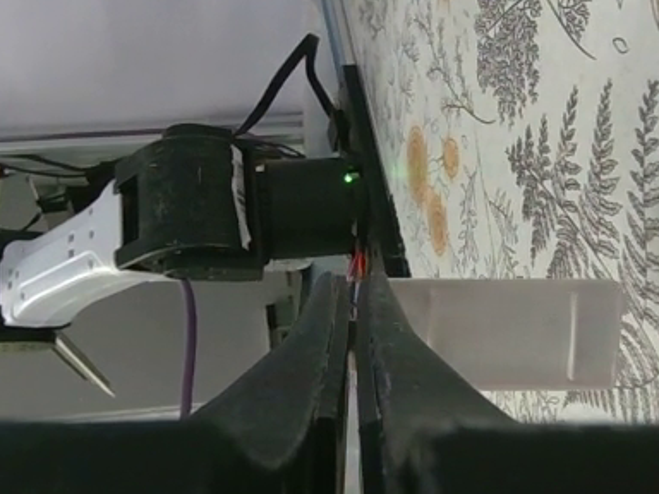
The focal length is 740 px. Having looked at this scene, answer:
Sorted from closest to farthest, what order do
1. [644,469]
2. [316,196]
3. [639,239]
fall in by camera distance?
[644,469]
[639,239]
[316,196]

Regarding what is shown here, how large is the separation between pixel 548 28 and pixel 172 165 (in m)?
0.265

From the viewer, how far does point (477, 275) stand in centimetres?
28.5

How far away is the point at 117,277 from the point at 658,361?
15.32 inches

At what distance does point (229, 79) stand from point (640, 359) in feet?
2.173

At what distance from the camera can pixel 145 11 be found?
0.694m

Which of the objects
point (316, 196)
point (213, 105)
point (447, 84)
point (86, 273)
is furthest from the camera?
point (213, 105)

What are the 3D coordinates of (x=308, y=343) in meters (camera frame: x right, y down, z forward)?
(-0.003, 0.013, 0.102)

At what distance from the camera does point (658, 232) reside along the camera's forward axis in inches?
6.33

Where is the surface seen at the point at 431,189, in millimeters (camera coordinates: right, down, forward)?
(47, -27, 339)

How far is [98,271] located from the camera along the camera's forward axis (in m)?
0.485

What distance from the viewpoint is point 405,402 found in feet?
0.267

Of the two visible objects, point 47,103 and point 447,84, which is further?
point 47,103

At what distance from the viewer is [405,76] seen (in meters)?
0.372

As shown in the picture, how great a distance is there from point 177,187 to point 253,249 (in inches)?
2.22

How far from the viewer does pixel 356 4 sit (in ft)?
1.612

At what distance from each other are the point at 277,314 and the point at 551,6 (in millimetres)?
2316

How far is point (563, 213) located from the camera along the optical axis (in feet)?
0.677

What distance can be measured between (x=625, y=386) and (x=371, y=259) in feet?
0.904

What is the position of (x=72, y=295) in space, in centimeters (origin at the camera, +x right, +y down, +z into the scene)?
(-17.8, 3.3, 52.8)

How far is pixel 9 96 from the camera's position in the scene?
2.485ft

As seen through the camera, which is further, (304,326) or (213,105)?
(213,105)
